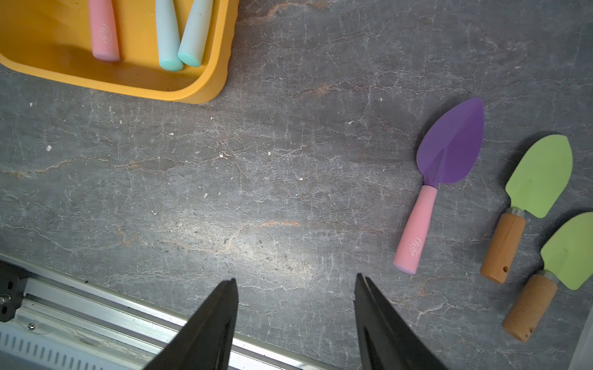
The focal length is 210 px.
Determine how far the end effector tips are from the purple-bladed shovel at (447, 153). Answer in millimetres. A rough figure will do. The gap from the gripper tips to the purple-bladed shovel is around 272 millimetres.
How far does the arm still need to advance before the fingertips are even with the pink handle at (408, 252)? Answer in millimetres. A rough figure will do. Along where the gripper points, the separation between its tips and the pink handle at (408, 252) is 121 millimetres.
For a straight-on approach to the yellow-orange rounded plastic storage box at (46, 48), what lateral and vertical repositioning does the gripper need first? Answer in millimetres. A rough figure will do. Lining the jaws up with the yellow-orange rounded plastic storage box requires a translation of 302 millimetres left and 109 millimetres up.
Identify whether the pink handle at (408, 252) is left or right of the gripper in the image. Measured against the claw, the pink handle at (408, 252) lies right.
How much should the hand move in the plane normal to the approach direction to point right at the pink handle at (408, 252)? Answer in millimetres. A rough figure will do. In gripper coordinates, pointing the fingers straight at the pink handle at (408, 252) calls for a shift of 135 millimetres right and 91 millimetres down.
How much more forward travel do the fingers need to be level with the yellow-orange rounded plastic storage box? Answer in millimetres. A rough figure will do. In the gripper's forward direction, the gap from the tips to the yellow-orange rounded plastic storage box measures 227 millimetres.
